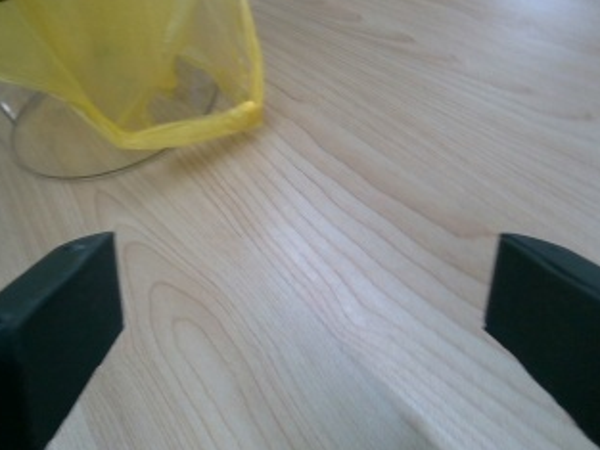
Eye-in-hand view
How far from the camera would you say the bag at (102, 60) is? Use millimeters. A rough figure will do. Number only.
190
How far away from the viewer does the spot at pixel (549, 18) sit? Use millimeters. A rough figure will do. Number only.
288
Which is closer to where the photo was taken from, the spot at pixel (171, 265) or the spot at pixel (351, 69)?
spot at pixel (171, 265)
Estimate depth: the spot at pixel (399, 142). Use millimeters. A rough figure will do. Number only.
226
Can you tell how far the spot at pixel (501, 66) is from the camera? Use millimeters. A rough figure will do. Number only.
260
